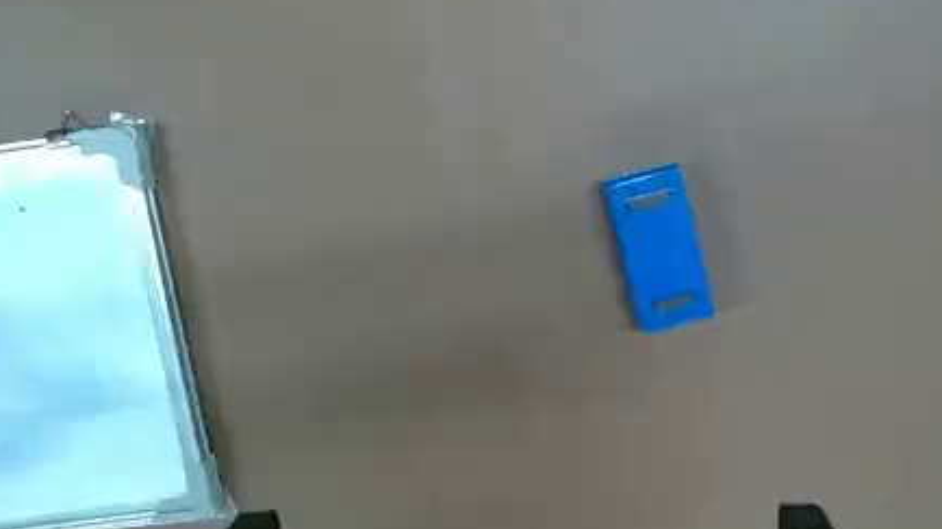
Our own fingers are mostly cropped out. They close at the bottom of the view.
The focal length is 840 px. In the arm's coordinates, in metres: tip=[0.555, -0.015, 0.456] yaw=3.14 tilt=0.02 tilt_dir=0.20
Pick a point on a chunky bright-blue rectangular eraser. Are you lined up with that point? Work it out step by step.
Chunky bright-blue rectangular eraser: at (647, 202)
Where the gripper would land: (589, 219)
Gap right in the image: about 0.039 m
Gap up in the image: about 0.015 m
Image right, in the arm's axes = (cos(yaw), sin(yaw)) = (cos(3.14), sin(3.14)) = (-1.000, 0.002)
Image up, in the arm's axes = (-sin(yaw), cos(yaw)) = (-0.002, -1.000)
Move = gap right * image right + gap up * image up = 0.039 * (-1.000, 0.002) + 0.015 * (-0.002, -1.000) = (-0.039, -0.015) m
Goal = tip + move = (0.555, -0.015) + (-0.039, -0.015) = (0.516, -0.030) m
Length of the move = sqrt((-0.039)^2 + (-0.015)^2) = 0.042 m
Lined up (within 0.02 m)? 0.042 >= 0.02, so no
